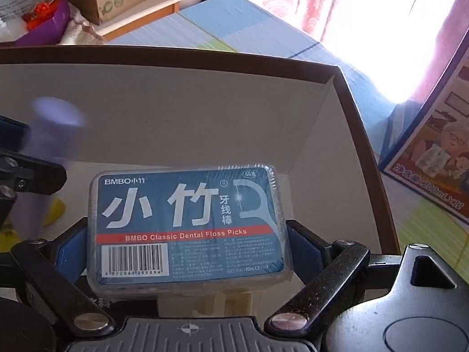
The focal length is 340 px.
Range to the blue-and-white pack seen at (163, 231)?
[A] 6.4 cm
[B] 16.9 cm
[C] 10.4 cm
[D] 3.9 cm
C
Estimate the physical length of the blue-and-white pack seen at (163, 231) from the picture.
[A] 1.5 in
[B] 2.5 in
B
